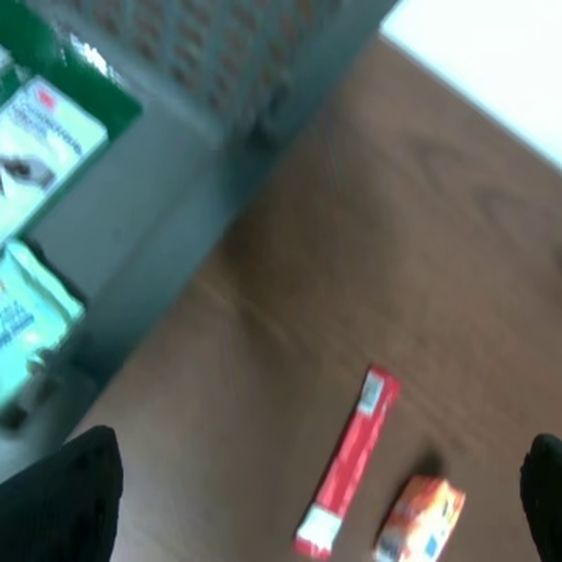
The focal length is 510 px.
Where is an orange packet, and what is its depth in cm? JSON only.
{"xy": [425, 514], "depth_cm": 38.8}
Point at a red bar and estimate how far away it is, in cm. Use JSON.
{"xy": [380, 391], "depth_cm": 44.4}
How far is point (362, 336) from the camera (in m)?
0.456
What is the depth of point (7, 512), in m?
0.064
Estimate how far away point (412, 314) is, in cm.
47.8
